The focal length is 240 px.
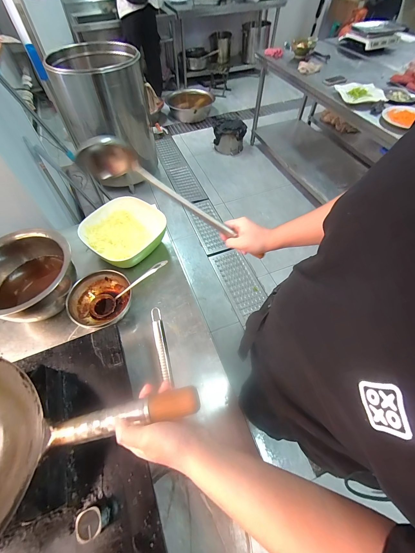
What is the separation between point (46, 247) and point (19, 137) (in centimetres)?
79.2

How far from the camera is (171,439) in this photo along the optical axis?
12.21 inches

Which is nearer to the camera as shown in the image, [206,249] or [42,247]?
[42,247]

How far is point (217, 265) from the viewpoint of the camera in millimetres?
1828

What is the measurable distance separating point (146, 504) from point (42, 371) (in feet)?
1.00

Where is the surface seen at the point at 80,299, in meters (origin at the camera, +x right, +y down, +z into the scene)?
(-0.376, 0.066, 0.704)

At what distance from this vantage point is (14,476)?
368 mm

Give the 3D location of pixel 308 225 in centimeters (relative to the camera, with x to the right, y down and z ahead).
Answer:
(21.7, -11.1, 51.7)

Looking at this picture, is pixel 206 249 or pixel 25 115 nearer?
pixel 25 115

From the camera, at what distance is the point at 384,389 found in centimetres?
16.8

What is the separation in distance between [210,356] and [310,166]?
2.22 metres

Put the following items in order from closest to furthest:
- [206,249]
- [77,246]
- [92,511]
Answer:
[92,511] < [77,246] < [206,249]

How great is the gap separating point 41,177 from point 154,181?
114.8 centimetres

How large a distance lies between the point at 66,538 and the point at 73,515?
2.8cm

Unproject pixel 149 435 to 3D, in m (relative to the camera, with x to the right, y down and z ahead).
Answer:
(-0.073, 0.200, 0.309)

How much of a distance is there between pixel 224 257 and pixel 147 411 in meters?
1.58

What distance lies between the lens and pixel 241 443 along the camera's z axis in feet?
1.66

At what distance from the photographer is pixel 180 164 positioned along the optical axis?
2.65m

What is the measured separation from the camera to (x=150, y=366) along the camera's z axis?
1.977 ft

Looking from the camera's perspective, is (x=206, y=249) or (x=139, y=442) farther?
(x=206, y=249)

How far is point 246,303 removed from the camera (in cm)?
164.8

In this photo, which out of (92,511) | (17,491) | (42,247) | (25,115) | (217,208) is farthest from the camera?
(217,208)

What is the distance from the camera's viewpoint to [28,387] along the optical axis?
1.346 feet
